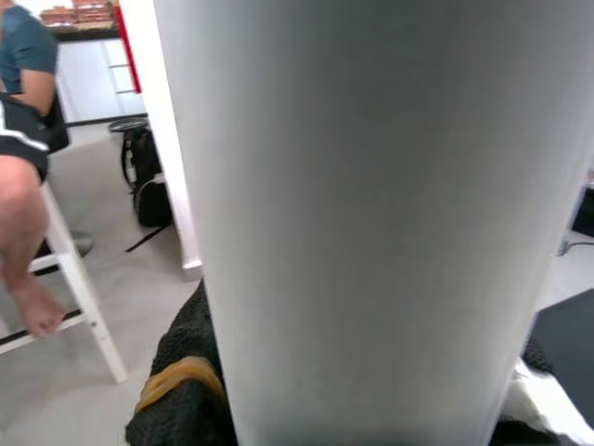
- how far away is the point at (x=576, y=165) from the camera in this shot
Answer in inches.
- 2.1 inches.
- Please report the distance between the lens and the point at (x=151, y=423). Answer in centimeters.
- 6.1 centimeters.
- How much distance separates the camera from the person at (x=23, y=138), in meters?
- 0.837 meters.
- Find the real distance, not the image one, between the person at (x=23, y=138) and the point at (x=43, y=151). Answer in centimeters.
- 4.4 centimeters.
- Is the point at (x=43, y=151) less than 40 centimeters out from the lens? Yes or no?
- No.
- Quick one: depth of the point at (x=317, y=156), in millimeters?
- 49 millimeters.
